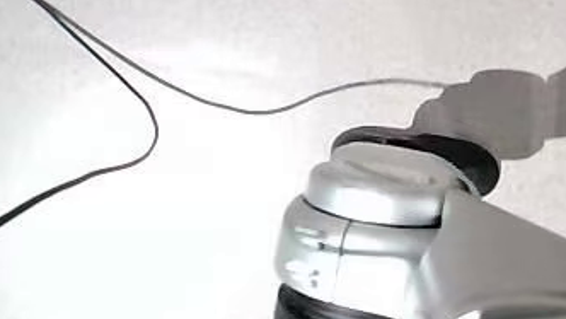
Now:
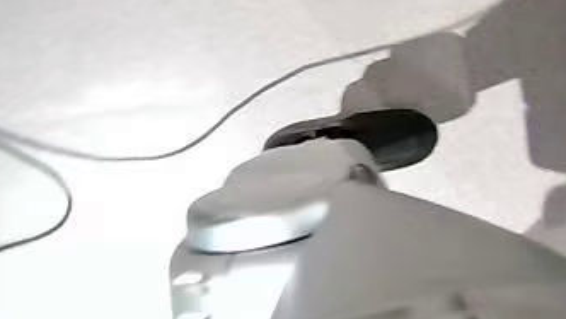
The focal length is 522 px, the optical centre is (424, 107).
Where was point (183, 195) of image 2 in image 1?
[252, 161]
